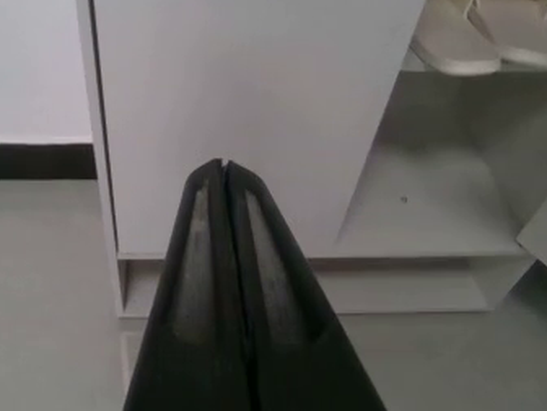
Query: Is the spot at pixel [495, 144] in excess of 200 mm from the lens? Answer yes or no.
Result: yes
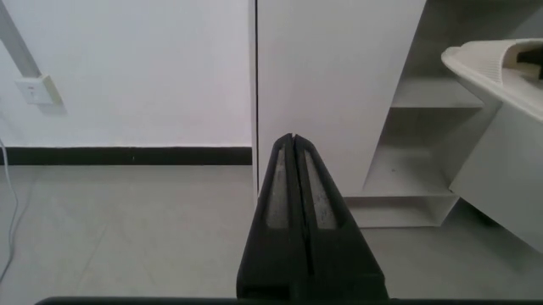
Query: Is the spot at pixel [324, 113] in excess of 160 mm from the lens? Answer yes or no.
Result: yes
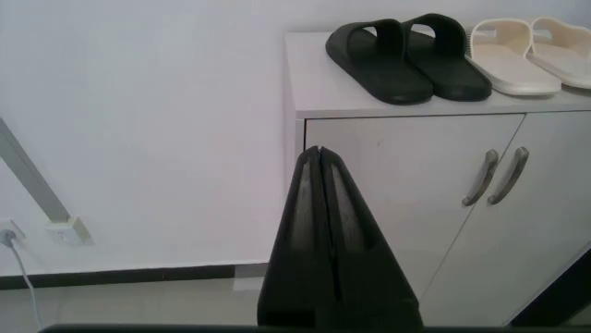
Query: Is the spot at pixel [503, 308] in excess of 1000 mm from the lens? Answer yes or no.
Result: no
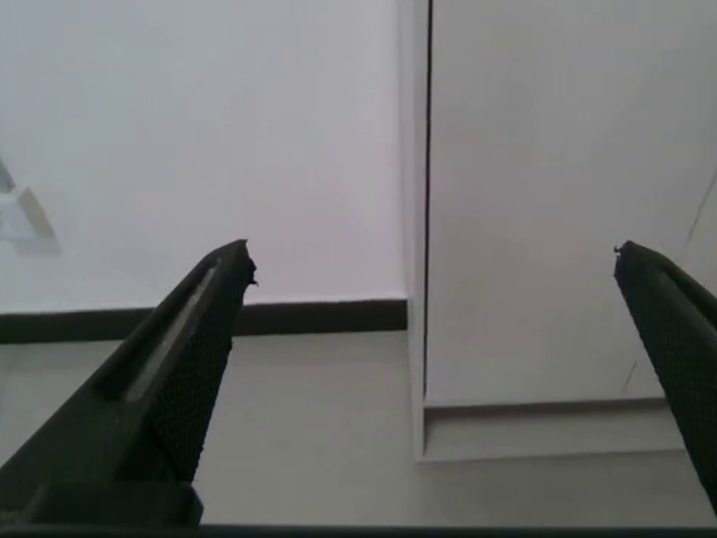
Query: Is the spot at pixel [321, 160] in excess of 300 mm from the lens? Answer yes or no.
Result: yes
